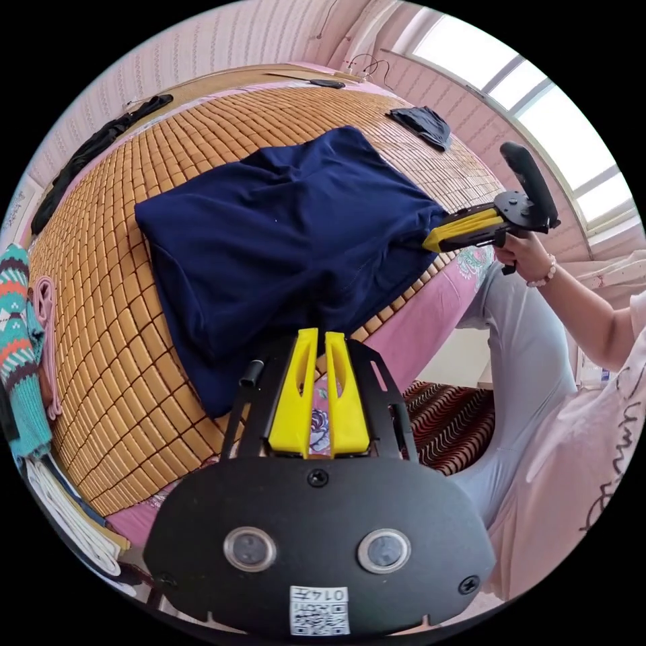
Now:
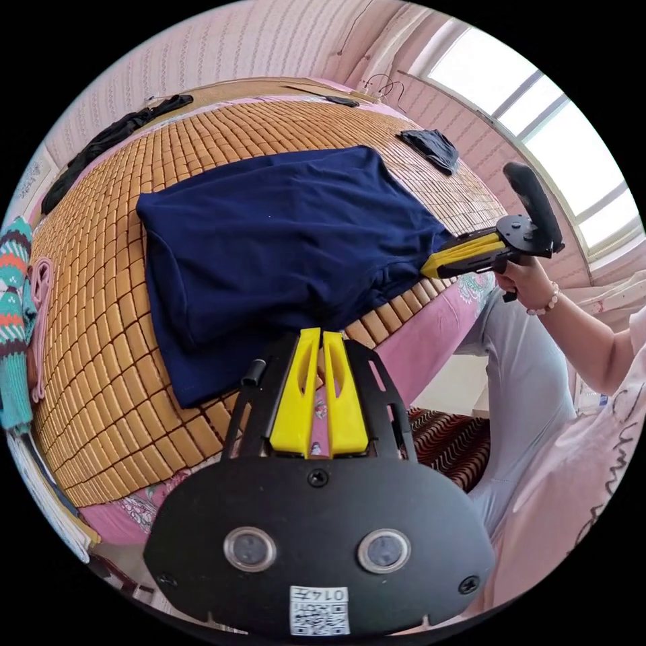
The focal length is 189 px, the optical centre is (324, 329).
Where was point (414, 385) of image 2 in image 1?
[418, 360]
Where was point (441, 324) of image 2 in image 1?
[442, 299]
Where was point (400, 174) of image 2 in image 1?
[392, 154]
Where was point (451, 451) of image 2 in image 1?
[457, 422]
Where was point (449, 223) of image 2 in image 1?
[445, 201]
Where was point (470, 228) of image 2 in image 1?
[466, 204]
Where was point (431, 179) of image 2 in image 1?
[424, 156]
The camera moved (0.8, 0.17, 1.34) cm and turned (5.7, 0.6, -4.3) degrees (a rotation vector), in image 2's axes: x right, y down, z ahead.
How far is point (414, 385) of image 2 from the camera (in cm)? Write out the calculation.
Same point in image 1: (418, 360)
Lens distortion: too large to triangulate
Estimated depth ≈ 23.2 cm
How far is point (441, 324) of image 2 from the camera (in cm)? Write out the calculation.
Same point in image 1: (442, 299)
Lens distortion: too large to triangulate
Estimated depth ≈ 25.8 cm
